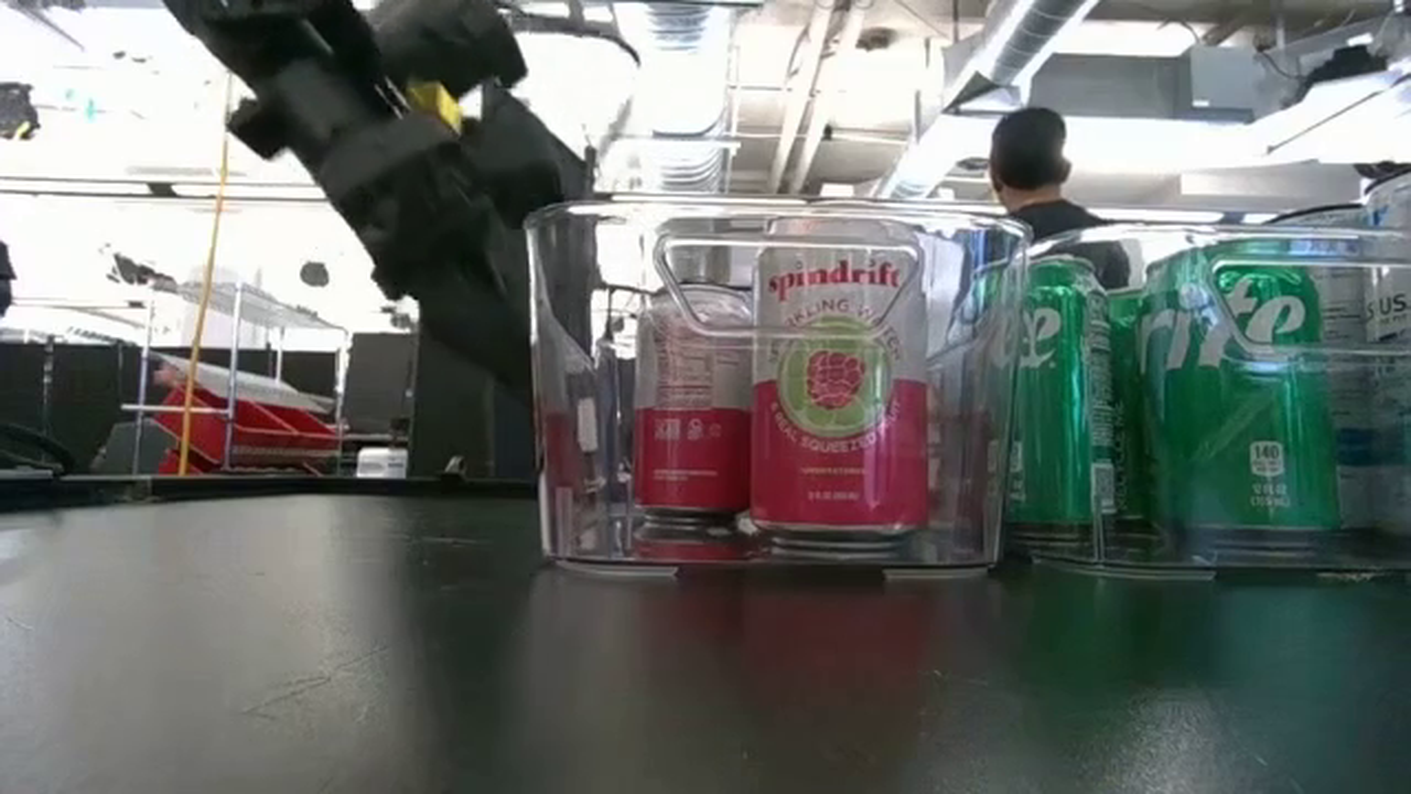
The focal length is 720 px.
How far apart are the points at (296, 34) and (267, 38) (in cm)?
1.4
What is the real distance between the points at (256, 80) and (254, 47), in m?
0.022
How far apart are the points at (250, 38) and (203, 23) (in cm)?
2.2
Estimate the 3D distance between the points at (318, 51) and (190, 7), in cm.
5.8
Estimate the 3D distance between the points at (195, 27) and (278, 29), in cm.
4.0
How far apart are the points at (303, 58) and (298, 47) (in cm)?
0.7
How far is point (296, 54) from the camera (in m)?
0.379
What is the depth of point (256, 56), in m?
0.367
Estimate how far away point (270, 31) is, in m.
0.368
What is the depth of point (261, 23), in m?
0.363
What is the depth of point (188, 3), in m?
0.364
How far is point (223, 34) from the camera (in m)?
0.364
